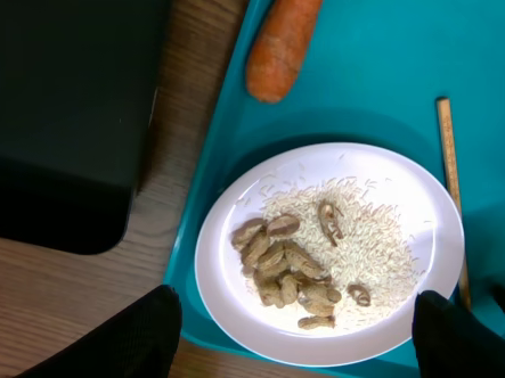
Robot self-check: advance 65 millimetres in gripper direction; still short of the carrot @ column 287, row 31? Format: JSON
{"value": true}
